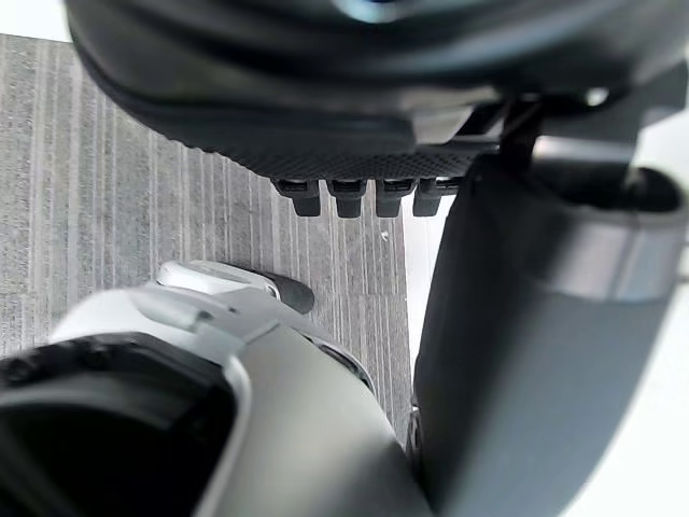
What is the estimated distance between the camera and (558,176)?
0.162ft

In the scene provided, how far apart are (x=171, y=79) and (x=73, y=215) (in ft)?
2.112

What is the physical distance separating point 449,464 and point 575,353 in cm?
3.3

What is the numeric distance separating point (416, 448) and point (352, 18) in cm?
8.1

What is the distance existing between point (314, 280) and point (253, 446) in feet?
1.959

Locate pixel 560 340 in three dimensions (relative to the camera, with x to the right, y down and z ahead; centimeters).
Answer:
(2.9, 1.0, 4.7)

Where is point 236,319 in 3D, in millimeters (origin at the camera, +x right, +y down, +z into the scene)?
(-43, 15, 111)

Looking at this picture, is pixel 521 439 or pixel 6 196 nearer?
pixel 521 439

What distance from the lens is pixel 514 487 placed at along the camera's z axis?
61 mm

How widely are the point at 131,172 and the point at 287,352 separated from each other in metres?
0.620

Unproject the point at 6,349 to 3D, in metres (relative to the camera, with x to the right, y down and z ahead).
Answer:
(-0.535, 0.114, 0.474)

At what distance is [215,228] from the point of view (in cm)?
59.2

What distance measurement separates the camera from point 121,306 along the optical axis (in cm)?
14.0

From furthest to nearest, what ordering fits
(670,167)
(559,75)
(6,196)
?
(6,196)
(670,167)
(559,75)

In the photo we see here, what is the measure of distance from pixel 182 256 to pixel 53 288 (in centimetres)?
18.9

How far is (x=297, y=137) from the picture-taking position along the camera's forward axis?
6.0cm

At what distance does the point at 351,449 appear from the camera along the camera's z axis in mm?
72

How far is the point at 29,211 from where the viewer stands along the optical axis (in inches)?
19.57

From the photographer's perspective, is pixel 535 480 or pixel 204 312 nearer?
pixel 535 480

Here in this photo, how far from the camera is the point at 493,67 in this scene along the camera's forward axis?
0.045 m

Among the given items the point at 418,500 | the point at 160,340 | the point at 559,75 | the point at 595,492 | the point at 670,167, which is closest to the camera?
the point at 559,75

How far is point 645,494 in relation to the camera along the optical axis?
29.6 cm

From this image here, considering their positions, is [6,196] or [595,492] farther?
[6,196]
